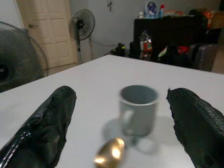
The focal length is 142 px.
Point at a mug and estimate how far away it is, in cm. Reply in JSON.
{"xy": [137, 108], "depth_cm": 26.2}
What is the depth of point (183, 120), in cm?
8.1
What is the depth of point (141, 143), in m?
0.28
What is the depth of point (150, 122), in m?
0.29
